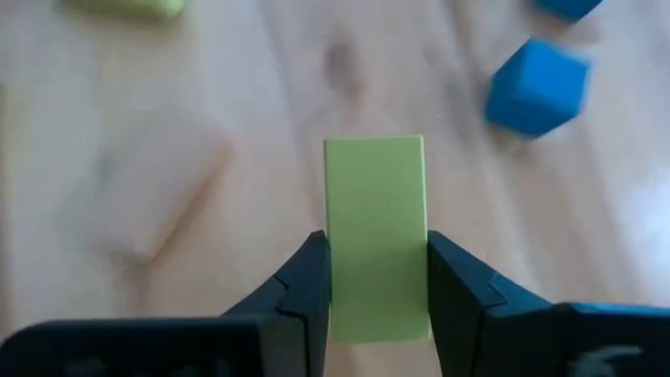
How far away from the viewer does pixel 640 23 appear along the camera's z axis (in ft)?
0.654

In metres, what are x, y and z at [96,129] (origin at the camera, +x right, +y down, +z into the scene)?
(-0.112, -0.028, 0.153)

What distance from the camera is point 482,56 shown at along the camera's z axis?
0.600ft

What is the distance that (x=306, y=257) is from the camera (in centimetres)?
8.7

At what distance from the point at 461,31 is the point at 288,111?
0.345ft

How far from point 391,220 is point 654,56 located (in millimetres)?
210

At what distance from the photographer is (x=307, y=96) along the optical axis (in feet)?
0.548

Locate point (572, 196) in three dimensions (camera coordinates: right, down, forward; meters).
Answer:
(0.117, 0.003, 0.171)

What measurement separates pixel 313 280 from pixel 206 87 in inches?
4.95

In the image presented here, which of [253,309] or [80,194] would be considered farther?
[80,194]

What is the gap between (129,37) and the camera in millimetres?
164

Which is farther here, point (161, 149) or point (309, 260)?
point (161, 149)

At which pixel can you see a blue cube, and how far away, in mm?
(534, 86), 147 mm

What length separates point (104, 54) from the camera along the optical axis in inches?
6.33

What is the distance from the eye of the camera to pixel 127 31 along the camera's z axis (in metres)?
0.165

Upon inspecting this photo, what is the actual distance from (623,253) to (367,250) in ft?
0.489

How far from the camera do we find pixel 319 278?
79mm

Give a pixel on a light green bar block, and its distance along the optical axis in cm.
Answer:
(375, 215), 10.1 cm

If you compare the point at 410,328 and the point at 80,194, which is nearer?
the point at 410,328

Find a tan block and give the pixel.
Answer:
[157, 194]
